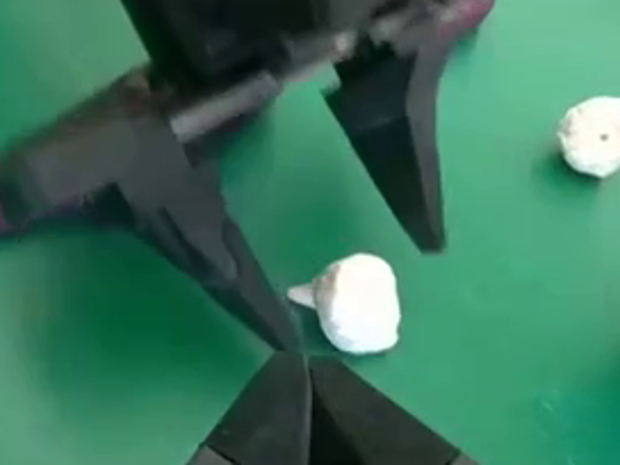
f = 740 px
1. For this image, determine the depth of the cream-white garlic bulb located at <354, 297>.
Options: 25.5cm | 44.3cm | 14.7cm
25.5cm
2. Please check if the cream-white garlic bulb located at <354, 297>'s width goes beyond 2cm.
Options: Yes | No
Yes
